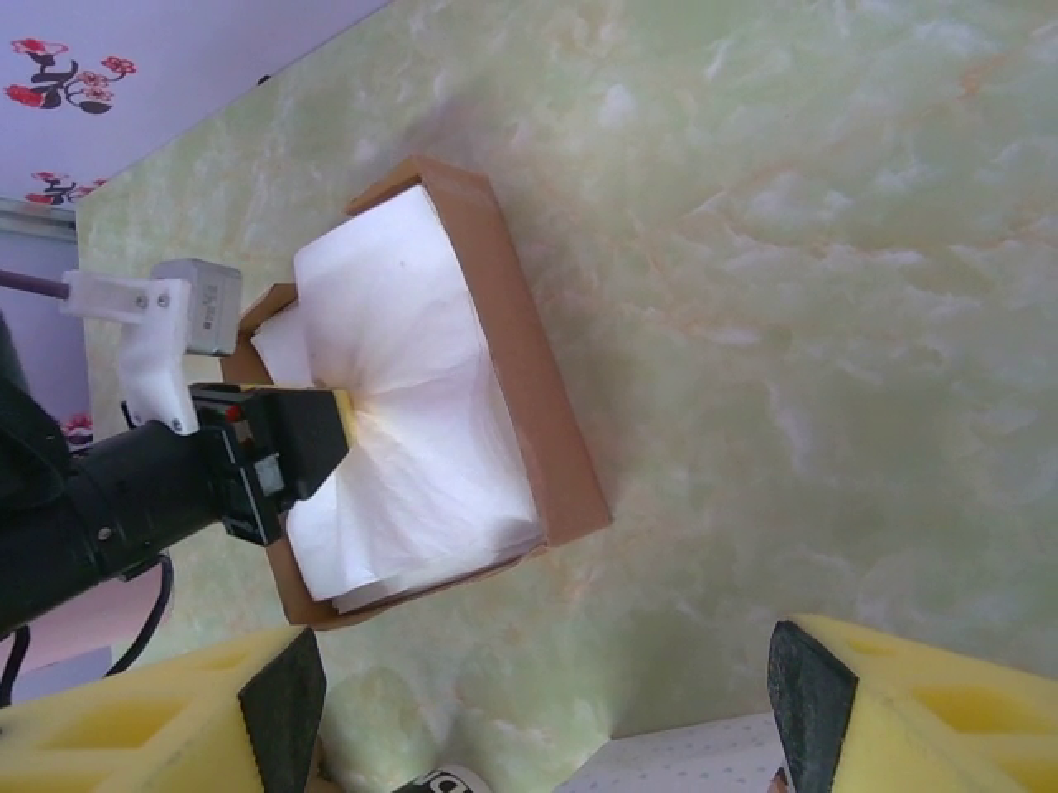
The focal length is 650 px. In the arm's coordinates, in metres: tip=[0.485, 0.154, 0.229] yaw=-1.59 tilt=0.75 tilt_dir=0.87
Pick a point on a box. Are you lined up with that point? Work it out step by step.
Box: pixel (546, 405)
Where the gripper would land if it went straight down: (847, 483)
Error right in the image ≈ -0.129 m
Error up in the image ≈ 0.035 m
Image right, in the arm's axes = (cos(yaw), sin(yaw)) = (cos(-1.59), sin(-1.59)) = (-0.019, -1.000)
Image up, in the arm's axes = (-sin(yaw), cos(yaw)) = (1.000, -0.019)
Move = error right × image right + error up × image up = -0.129 × (-0.019, -1.000) + 0.035 × (1.000, -0.019) = (0.037, 0.128) m
Target = tip + move = (0.485, 0.154) + (0.037, 0.128) = (0.522, 0.282) m
Distance to move = √(0.037² + 0.128²) = 0.133 m
Lined up (within 0.02 m)? 0.133 ≥ 0.02, so no
